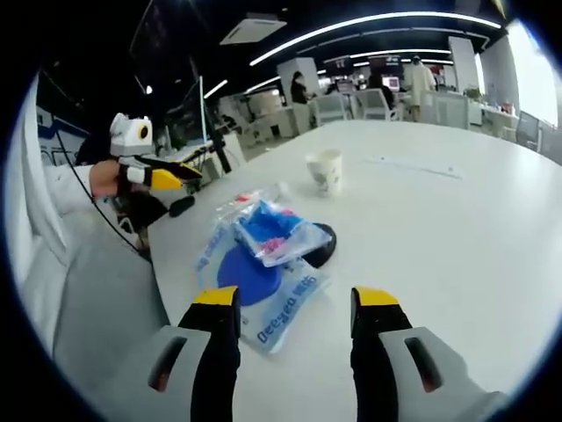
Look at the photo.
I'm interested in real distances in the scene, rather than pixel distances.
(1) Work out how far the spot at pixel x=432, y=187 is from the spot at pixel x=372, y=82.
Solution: 265.8 cm
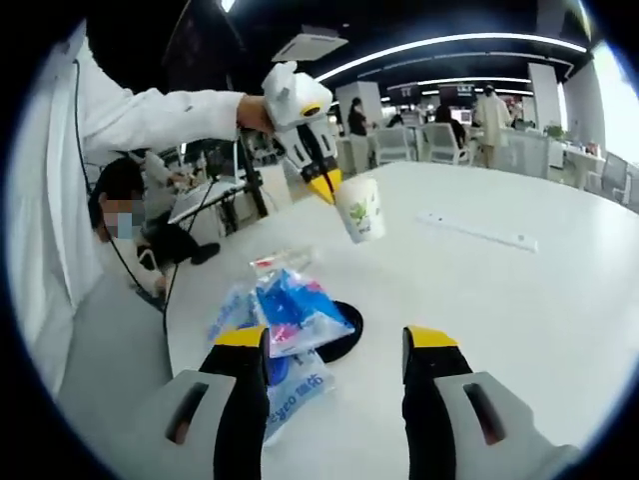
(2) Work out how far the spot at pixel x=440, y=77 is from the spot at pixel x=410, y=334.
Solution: 582.8 cm
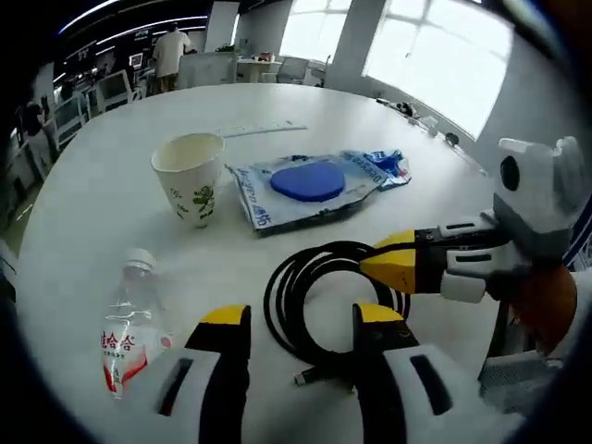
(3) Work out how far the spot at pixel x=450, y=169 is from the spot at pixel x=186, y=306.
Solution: 83.6 cm
